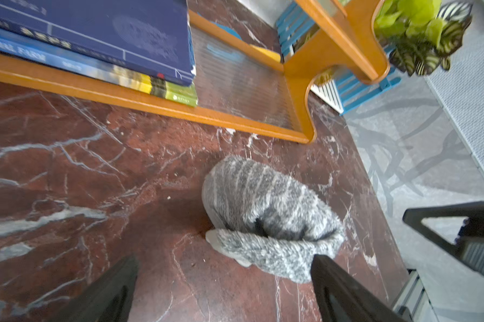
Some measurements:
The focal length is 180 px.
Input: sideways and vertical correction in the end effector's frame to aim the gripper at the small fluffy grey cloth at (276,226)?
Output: Right by 4.6 cm, then down by 3.1 cm.
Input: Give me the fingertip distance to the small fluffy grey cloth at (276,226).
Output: About 7.8 cm.
